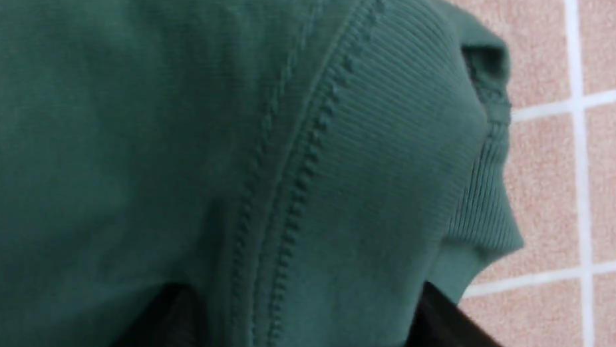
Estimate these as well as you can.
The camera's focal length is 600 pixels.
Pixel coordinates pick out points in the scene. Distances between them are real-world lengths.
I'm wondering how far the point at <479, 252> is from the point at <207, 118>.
Roughly 0.068 m.
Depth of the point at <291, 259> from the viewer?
Looks like 0.096 m.
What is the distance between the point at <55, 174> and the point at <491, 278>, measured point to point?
They're about 0.100 m apart.
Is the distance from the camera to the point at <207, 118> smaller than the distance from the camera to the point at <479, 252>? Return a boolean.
True
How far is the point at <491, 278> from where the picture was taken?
About 0.146 m from the camera.
